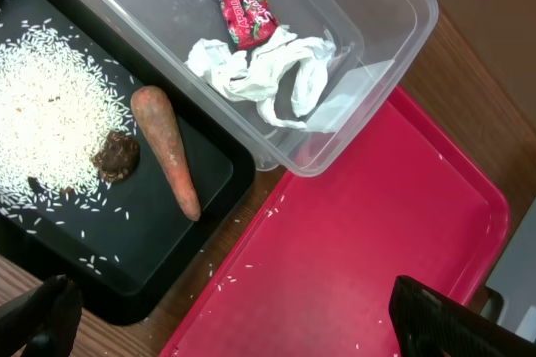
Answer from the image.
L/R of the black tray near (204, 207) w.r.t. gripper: Left.
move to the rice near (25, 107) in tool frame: 7 inches to the left, 0 inches up, 8 inches forward.
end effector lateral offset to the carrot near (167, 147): 2 inches to the left.
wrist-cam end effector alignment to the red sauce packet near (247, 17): 0 inches to the right, 3 inches up.
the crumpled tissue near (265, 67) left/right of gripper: Right.
